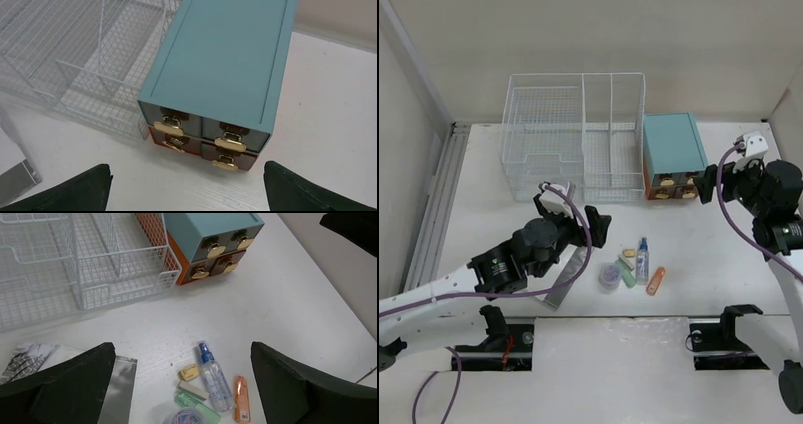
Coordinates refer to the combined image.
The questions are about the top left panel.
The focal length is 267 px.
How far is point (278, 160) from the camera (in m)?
0.436
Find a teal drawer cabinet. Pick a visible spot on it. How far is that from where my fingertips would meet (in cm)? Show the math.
Where the fingertips would meet: pixel (187, 168), depth ≈ 14.9 cm
Teal drawer cabinet: pixel (221, 51), depth ≈ 34.4 cm
Ahead = object depth − fingertip depth = 34.4 − 14.9 = 19.5 cm
Right of the fingertips ≈ 3.9 cm
Down from the fingertips ≈ -12.6 cm
Straight-line distance = √(ahead² + right² + down²) = √(19.5² + 3.9² + (-12.6)²) = 23.5 cm
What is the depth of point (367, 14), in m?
0.492
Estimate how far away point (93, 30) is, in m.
0.559
